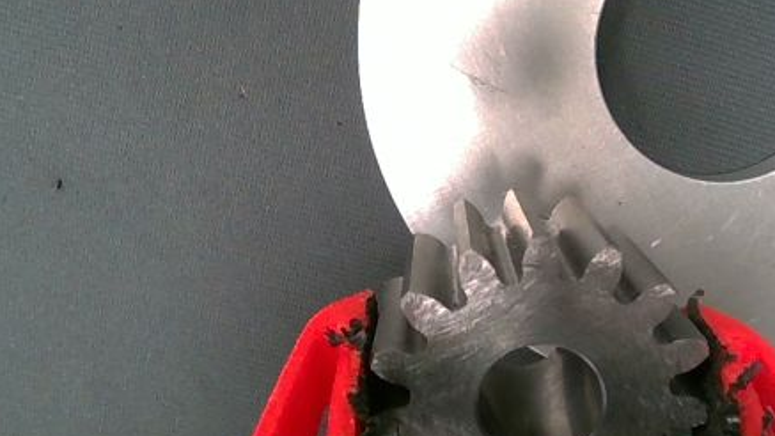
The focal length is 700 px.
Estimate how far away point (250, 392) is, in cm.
14.5
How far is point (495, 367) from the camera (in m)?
0.093
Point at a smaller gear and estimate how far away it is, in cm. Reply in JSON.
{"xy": [541, 342], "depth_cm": 8.0}
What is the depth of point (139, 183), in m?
0.136
